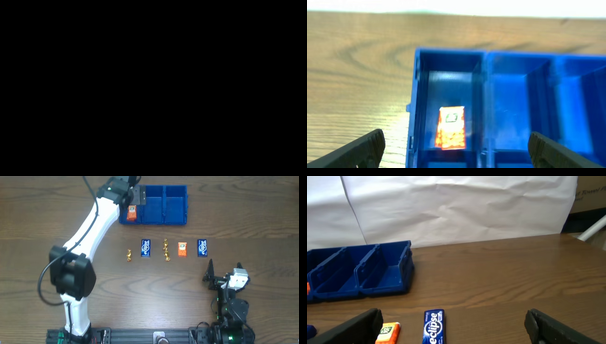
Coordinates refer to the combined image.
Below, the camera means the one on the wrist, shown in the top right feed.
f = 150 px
Would the hand remain short of the orange candy pack located at (452, 126) following a 4 cm forward move along its axis?
A. Yes
B. No
Answer: A. Yes
How far does the orange candy pack located at (452, 126) sit to either side of the jaws (centimetres)?
Answer: left by 0.7 cm
